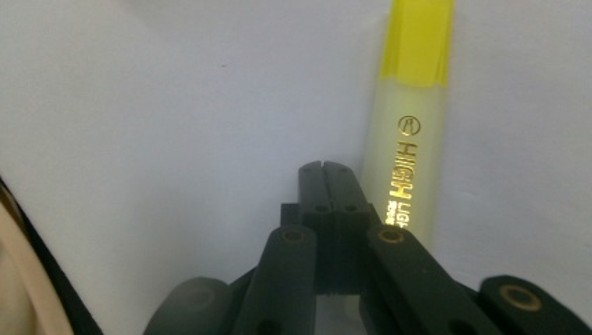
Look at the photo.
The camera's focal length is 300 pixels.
Prompt: How far from the camera would you say point (71, 43) is? A rough figure will do.
Response: 143 millimeters

Prompt: In terms of depth, which comes first from the camera: point (481, 175) or point (129, 49)?
Response: point (481, 175)

Prompt: Estimate depth: the yellow highlighter @ (408, 119). A rough figure will do.
Response: 116 millimeters

Prompt: Say the depth of point (263, 119). A rough figure will do.
Response: 123 millimeters

Prompt: how far away is point (478, 31) from the camera in this shot
A rough figure will do.
Response: 124 millimeters

Prompt: What distance separates the yellow highlighter @ (408, 119) from point (129, 49)? A rough figure will do.
Response: 127 millimeters

Prompt: How far into the scene is point (267, 226), counting from the camera? A rough figure will do.
Response: 113 millimeters

Prompt: Depth reading at point (320, 52)? A rough figure will do.
Response: 128 millimeters

